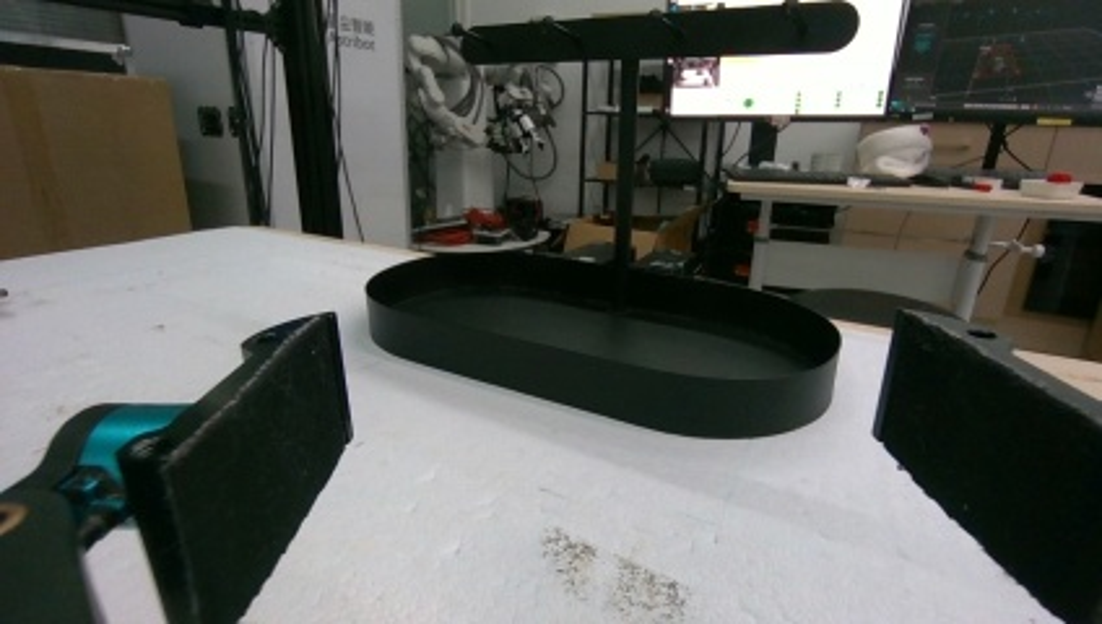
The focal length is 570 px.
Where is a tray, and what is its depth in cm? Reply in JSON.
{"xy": [726, 391], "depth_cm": 24.6}
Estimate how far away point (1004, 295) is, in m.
2.111
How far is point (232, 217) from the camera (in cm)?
221.0
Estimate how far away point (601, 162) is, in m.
3.498
